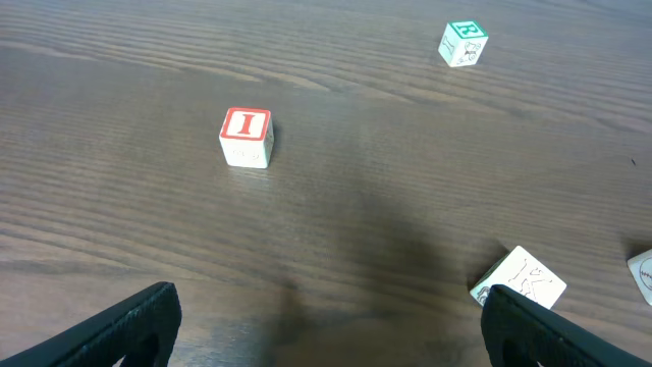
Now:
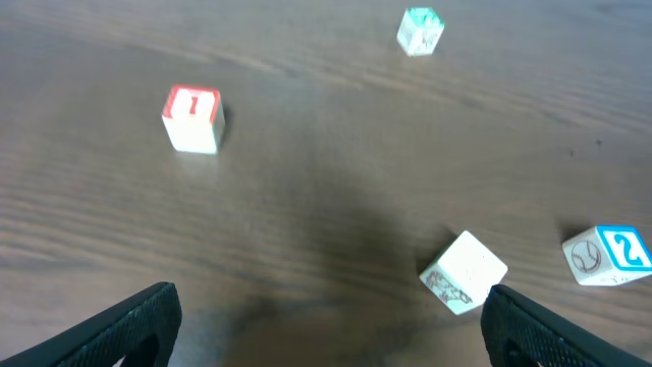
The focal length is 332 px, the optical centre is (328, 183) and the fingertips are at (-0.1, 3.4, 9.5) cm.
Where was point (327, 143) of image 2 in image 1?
[372, 156]
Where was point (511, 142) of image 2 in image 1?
[565, 152]
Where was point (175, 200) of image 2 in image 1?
[230, 213]
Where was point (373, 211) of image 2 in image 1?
[419, 224]
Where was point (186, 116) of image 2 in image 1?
[240, 135]
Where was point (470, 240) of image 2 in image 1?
[523, 255]
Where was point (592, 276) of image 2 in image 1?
out of view
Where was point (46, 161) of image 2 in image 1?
[118, 177]
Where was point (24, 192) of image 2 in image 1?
[101, 205]
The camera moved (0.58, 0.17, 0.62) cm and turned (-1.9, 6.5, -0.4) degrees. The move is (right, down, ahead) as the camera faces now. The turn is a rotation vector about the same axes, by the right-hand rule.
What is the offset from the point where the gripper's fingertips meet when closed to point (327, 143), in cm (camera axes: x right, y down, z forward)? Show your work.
Match in image 1: (372, 156)
Lens distortion: small
Without the rotation = (372, 156) rotated by (1.9, -6.5, 0.4) degrees = (334, 145)
Disparity in x = 334 - 327 = 7 px, too small to triangulate
Depth: about 25.2 cm
Right of the camera = (x - centre x) * depth / focal length = (327 - 328) * 25.2 / 332 = -0.1 cm
Down from the camera = (y - centre y) * depth / focal length = (143 - 183) * 25.2 / 332 = -3.0 cm
Offset = (right, down, depth) - fingertips = (-0.1, -3.0, 25.2) - (-0.1, 3.4, 9.5) = (0.0, -6.4, 15.7) cm
Between the fingers? no
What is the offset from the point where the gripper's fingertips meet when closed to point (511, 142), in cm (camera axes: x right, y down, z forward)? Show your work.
Match in image 1: (565, 152)
Lens distortion: small
Without the rotation = (565, 152) rotated by (1.9, -6.5, 0.4) degrees = (513, 145)
Disparity in y = 145 - 142 = 3 px, too small to triangulate
Depth: about 28.2 cm
Right of the camera: about 15.7 cm
Down from the camera: about -3.6 cm
Offset = (right, down, depth) - fingertips = (15.7, -3.6, 28.2) - (-0.1, 3.4, 9.5) = (15.8, -7.0, 18.7) cm
Between the fingers? no
